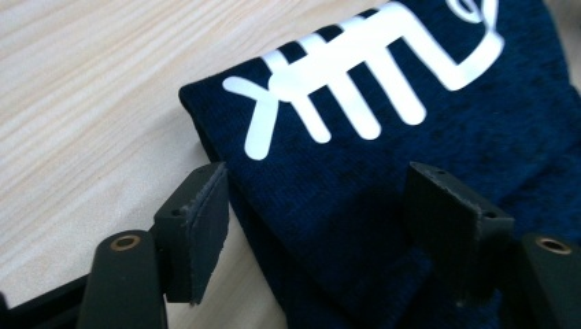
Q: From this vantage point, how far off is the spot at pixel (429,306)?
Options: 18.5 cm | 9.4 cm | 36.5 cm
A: 9.4 cm
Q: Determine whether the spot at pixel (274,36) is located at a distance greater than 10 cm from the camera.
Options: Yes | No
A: Yes
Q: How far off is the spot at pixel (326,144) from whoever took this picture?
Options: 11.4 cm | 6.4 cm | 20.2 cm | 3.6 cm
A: 11.4 cm
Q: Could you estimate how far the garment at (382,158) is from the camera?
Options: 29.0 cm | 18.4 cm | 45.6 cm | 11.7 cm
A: 11.7 cm
